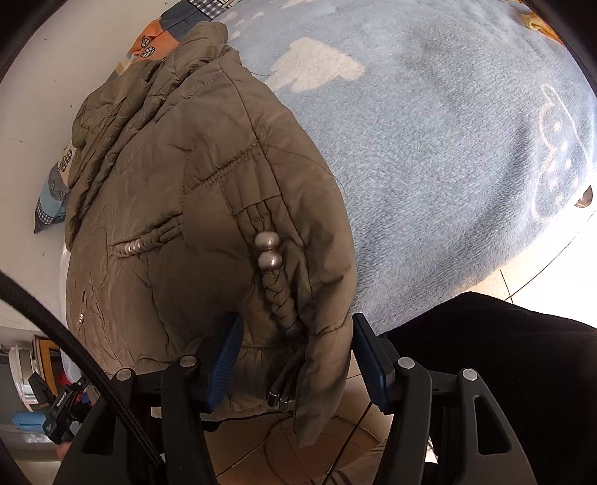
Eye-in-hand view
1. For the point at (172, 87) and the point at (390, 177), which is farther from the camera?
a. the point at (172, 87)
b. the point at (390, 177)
a
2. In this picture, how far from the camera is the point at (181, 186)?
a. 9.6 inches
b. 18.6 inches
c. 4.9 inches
c
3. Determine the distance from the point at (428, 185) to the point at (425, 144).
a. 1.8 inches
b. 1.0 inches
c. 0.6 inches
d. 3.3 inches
b
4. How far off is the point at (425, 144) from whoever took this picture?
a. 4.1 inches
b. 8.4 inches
a
